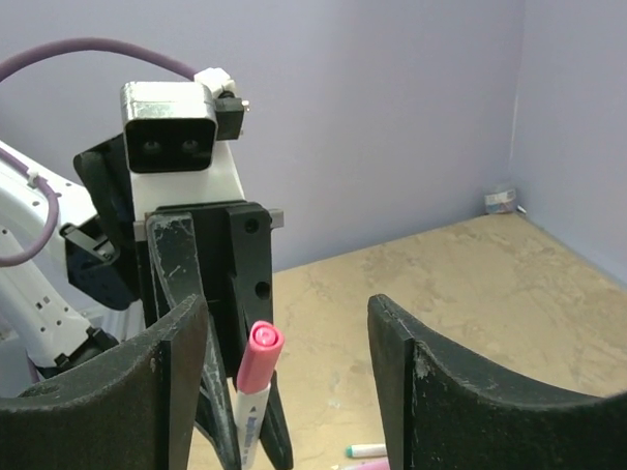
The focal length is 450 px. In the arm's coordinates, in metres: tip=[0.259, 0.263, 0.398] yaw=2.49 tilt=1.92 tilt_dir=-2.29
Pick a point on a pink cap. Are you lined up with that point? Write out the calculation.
Pink cap: at (266, 339)
Where the gripper would land, going straight down: below the image
Error right in the image: about -0.009 m
Error up in the image: about -0.006 m (as if seen from straight overhead; perspective puts the point's pixel above the landing spot)
Image right, in the arm's axes = (cos(yaw), sin(yaw)) = (cos(2.49), sin(2.49)) = (-0.795, 0.606)
Image up, in the arm's axes = (-sin(yaw), cos(yaw)) = (-0.606, -0.795)
Move = error right * image right + error up * image up = -0.009 * (-0.795, 0.606) + (-0.006) * (-0.606, -0.795) = (0.011, -0.001) m
Target = tip + move = (0.259, 0.263) + (0.011, -0.001) = (0.270, 0.262) m
Distance to move = sqrt(0.011^2 + (-0.001)^2) = 0.011 m
Lined up (within 0.02 m)? 0.011 < 0.02, so yes
